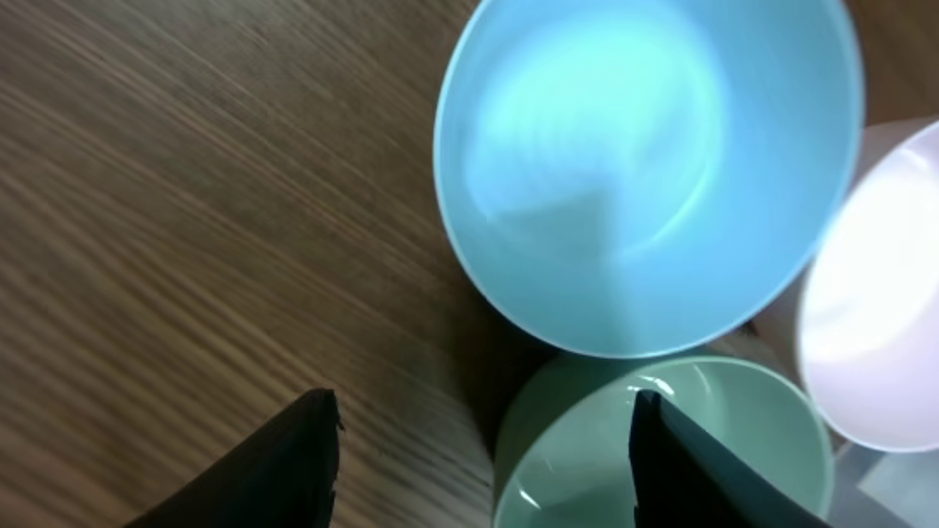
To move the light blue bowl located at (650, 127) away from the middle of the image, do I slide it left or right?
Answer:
Right.
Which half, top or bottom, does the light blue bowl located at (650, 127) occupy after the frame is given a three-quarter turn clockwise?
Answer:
Top.
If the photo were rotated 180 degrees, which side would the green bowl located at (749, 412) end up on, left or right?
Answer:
Left.
